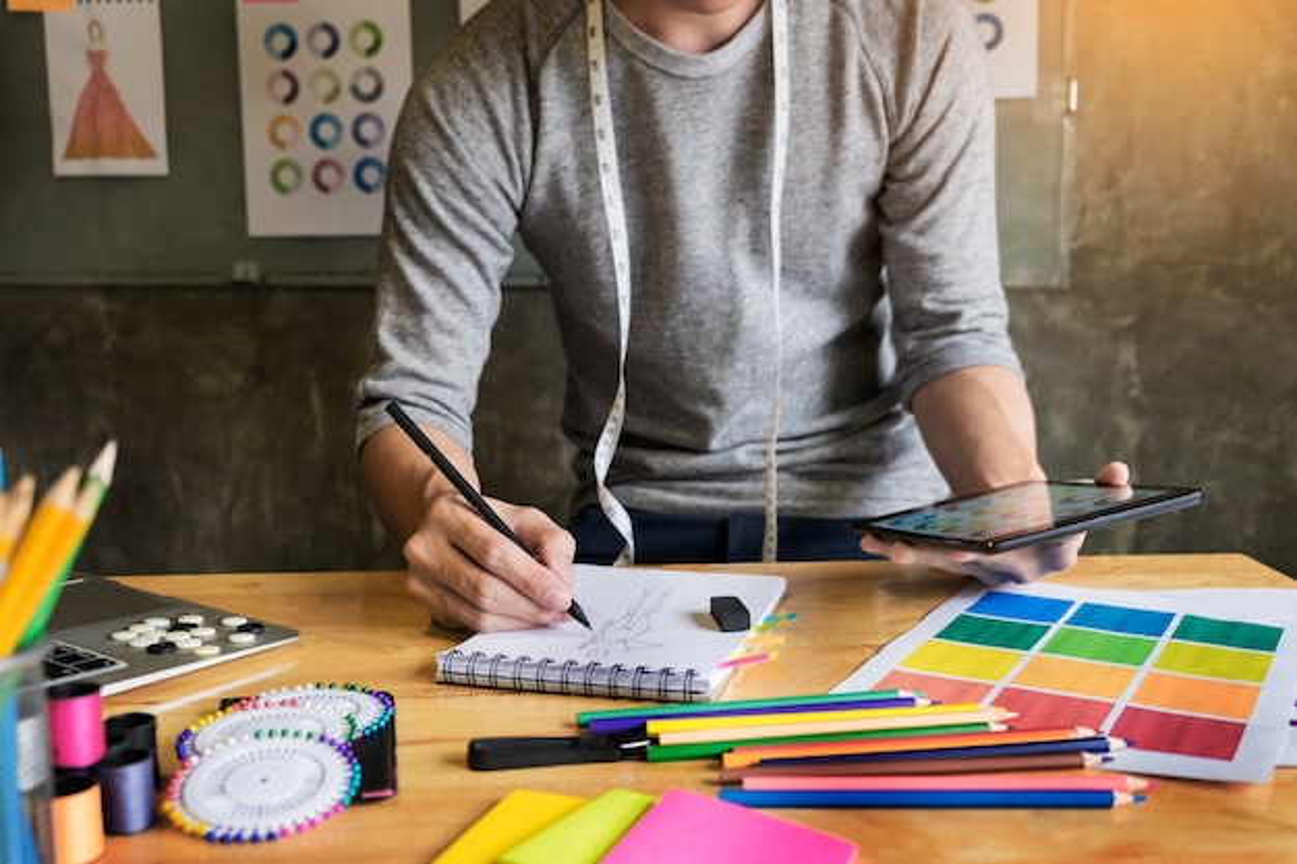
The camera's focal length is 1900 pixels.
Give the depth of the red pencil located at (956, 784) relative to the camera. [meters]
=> 0.803 m
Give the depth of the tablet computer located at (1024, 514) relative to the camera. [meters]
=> 1.074 m
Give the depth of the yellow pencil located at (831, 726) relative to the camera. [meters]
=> 0.849 m
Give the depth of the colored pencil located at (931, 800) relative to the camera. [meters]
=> 0.798 m
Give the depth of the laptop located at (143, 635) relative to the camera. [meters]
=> 1.013 m
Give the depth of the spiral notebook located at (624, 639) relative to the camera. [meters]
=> 0.993 m
